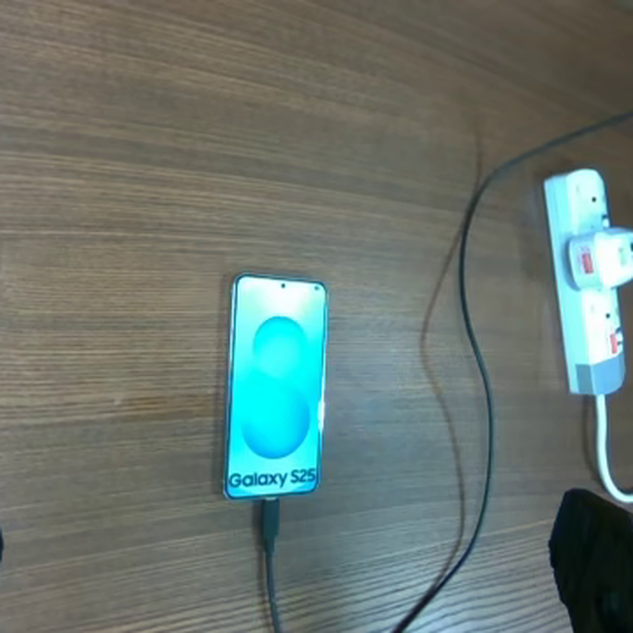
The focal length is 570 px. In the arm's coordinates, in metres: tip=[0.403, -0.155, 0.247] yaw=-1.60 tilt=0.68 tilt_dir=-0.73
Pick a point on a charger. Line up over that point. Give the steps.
Charger: at (266, 563)
Spot straight below the gripper: (68, 392)
Offset right in the image ≈ 0.131 m
Offset up in the image ≈ -0.119 m
Image right, in the arm's axes = (cos(yaw), sin(yaw)) = (cos(-1.60), sin(-1.60)) = (-0.029, -1.000)
Image up, in the arm's axes = (-sin(yaw), cos(yaw)) = (1.000, -0.029)
Move = offset right × image right + offset up × image up = 0.131 × (-0.029, -1.000) + (-0.119) × (1.000, -0.029) = (-0.123, -0.128) m
Target = tip + move = (0.403, -0.155) + (-0.123, -0.128) = (0.280, -0.283) m
Length of the move = √((-0.123)² + (-0.128)²) = 0.178 m
Lined up already (within 0.02 m)? 0.178 ≥ 0.02, so no
